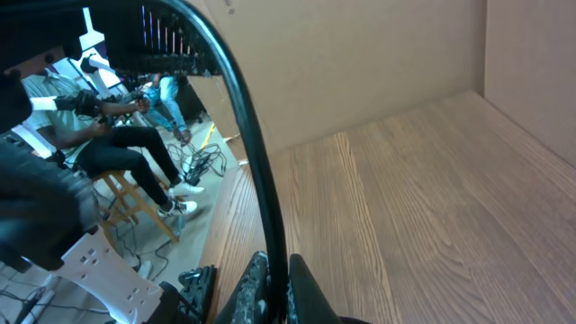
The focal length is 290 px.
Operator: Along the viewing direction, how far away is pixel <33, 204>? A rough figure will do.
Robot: 279 mm
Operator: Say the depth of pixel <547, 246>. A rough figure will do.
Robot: 454 mm
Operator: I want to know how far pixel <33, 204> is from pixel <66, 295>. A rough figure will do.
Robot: 2426 mm
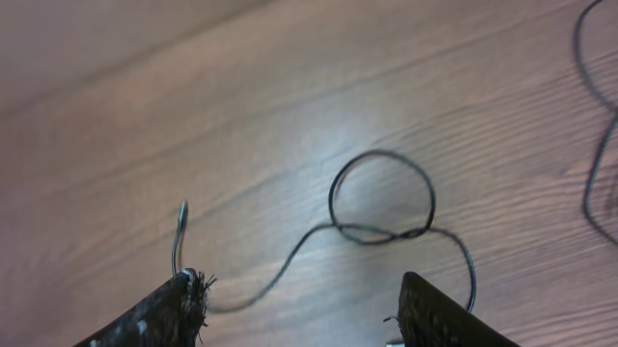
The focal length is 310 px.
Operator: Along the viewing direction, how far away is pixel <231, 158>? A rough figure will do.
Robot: 460 mm
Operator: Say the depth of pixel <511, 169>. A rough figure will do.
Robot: 405 mm
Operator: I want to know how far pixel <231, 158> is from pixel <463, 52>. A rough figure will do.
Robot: 358 mm
